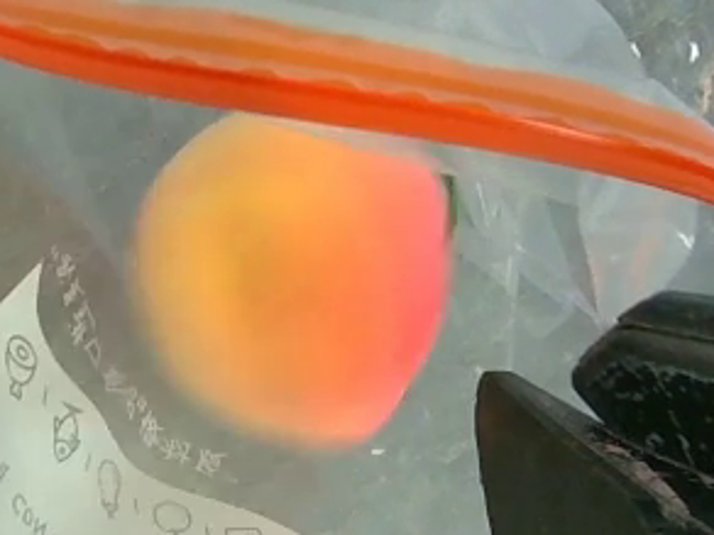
- real distance the spot at pixel (x=465, y=396) to the spot at pixel (x=707, y=409): 10.6 inches
- the spot at pixel (x=81, y=247) to the spot at pixel (x=209, y=440) straight line: 3.0 inches
- measured depth of the spot at pixel (x=465, y=396): 14.9 inches
- the spot at pixel (x=707, y=409) or the spot at pixel (x=81, y=247) farther away: the spot at pixel (x=81, y=247)
- the spot at pixel (x=624, y=326) distance from viewpoint: 4.7 inches
- d(the spot at pixel (x=431, y=404), the spot at pixel (x=624, y=326)): 9.8 inches
